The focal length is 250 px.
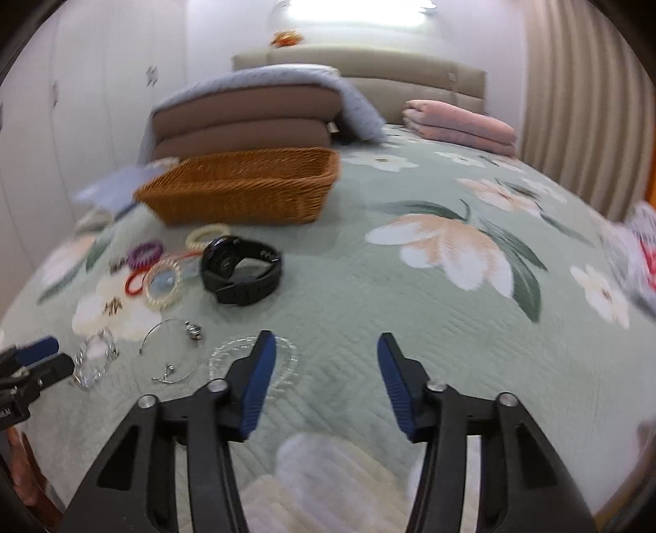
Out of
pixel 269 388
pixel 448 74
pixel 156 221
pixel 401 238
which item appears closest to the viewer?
pixel 269 388

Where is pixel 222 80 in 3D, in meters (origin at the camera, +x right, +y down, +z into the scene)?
(-0.319, -0.585, 0.549)

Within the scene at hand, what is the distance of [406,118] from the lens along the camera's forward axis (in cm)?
135.8

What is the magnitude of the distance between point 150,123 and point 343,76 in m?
1.32

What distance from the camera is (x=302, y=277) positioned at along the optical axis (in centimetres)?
22.3

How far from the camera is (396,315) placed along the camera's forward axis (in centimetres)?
18.8

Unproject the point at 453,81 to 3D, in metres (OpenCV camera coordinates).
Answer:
(0.918, -1.392, 1.259)

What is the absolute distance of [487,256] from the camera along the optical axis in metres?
0.25

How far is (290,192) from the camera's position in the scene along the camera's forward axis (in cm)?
25.8

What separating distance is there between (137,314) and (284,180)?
199mm

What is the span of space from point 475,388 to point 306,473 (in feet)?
0.39

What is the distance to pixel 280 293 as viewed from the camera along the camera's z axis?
0.680ft

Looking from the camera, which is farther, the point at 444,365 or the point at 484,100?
the point at 484,100

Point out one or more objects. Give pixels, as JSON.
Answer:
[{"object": "crystal bracelet", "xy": [287, 353]}]

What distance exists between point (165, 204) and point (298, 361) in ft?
0.88

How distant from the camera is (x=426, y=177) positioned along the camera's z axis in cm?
47.9

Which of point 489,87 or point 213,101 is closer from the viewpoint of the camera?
point 213,101

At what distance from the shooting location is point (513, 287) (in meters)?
0.21
